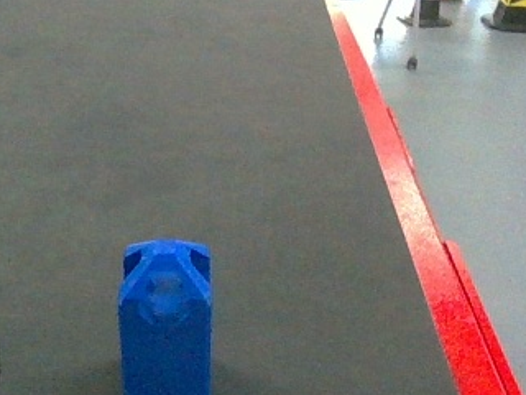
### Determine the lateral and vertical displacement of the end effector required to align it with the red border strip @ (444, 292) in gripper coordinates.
15.0 cm right, 20.9 cm down.

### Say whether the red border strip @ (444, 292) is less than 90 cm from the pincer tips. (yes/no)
Yes.

